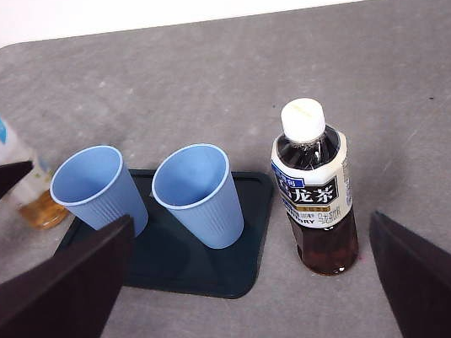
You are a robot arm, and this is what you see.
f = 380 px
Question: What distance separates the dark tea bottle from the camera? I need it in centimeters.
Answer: 28.0 centimeters

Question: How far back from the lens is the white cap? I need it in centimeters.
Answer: 26.8 centimeters

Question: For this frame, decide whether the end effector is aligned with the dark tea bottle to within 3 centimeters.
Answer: no

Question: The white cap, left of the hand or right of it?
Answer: right

